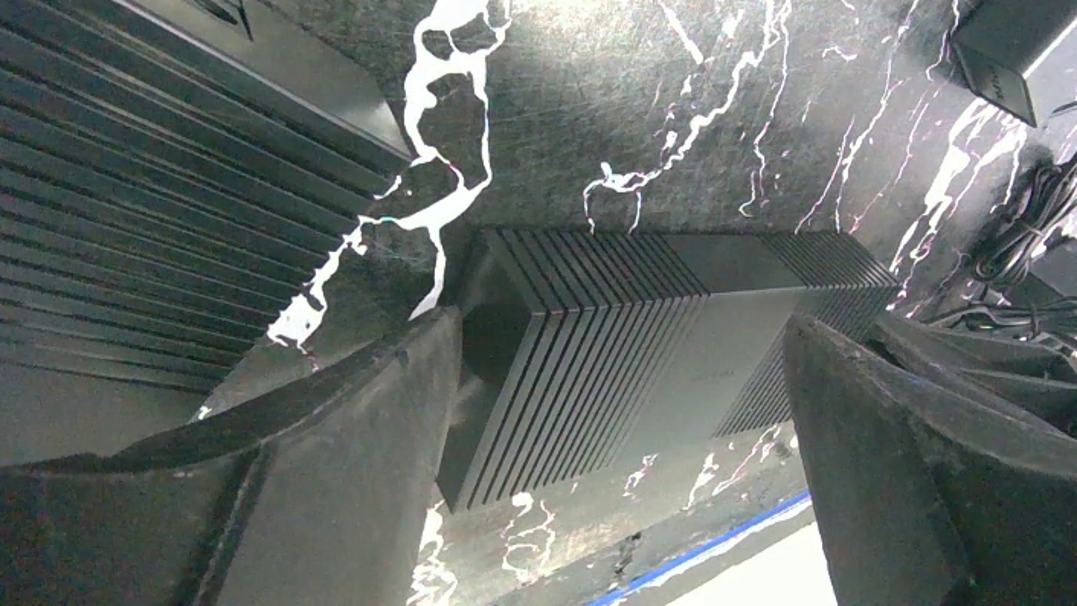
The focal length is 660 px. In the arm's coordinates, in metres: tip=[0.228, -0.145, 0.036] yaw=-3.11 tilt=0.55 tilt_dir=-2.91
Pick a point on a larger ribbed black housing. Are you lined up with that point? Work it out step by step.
Larger ribbed black housing: at (199, 144)
Spot straight below the gripper: (619, 324)
Gap right in the picture ≈ -0.058 m
Gap up in the picture ≈ 0.071 m
Picture right, in the arm's axes = (cos(yaw), sin(yaw)) = (cos(-3.11), sin(-3.11)) = (-1.000, -0.032)
Picture up, in the arm's axes = (-sin(yaw), cos(yaw)) = (0.032, -1.000)
Move = gap right × picture right + gap up × picture up = -0.058 × (-1.000, -0.032) + 0.071 × (0.032, -1.000) = (0.060, -0.069) m
New position = tip + move = (0.228, -0.145) + (0.060, -0.069) = (0.288, -0.214) m
Length of the move = √(0.060² + (-0.069)²) = 0.091 m
Lined up (within 0.02 m)? 0.091 ≥ 0.02, so no
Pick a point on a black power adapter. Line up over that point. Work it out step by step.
Black power adapter: at (1025, 64)
Spot straight below the gripper: (619, 324)
Gap right in the picture ≈ 0.126 m
Gap up in the picture ≈ 0.030 m
Picture right, in the arm's axes = (cos(yaw), sin(yaw)) = (cos(-3.11), sin(-3.11)) = (-1.000, -0.032)
Picture up, in the arm's axes = (-sin(yaw), cos(yaw)) = (0.032, -1.000)
Move = gap right × picture right + gap up × picture up = 0.126 × (-1.000, -0.032) + 0.030 × (0.032, -1.000) = (-0.125, -0.034) m
New position = tip + move = (0.228, -0.145) + (-0.125, -0.034) = (0.103, -0.179) m
Length of the move = √((-0.125)² + (-0.034)²) = 0.130 m
Lined up already (within 0.02 m)? 0.130 ≥ 0.02, so no
